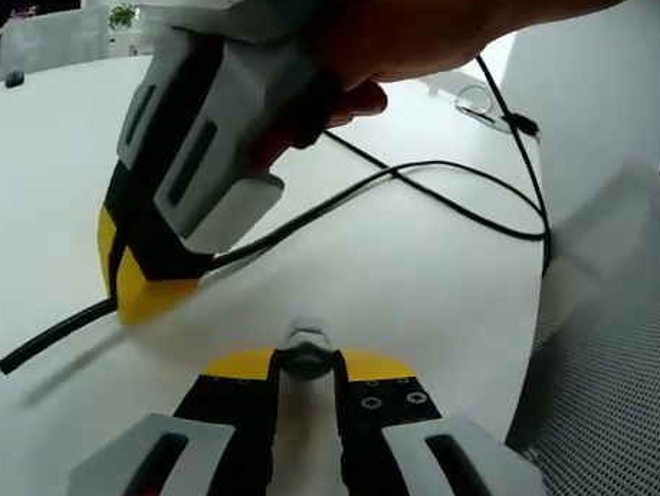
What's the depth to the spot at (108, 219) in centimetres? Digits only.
9.8

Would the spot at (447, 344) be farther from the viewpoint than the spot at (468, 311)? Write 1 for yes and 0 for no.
0

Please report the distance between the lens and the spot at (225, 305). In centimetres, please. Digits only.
16.1

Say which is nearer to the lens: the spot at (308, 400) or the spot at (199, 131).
spot at (199, 131)

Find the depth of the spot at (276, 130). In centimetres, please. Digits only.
6.9

